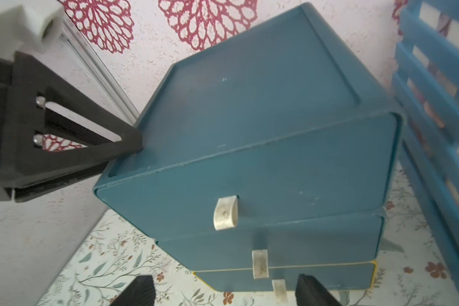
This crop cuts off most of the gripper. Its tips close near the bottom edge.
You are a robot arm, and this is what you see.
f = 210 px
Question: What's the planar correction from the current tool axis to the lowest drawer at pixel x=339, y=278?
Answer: 11.6 centimeters right and 9.8 centimeters down.

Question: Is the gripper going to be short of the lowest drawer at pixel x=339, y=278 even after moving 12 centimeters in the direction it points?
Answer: No.

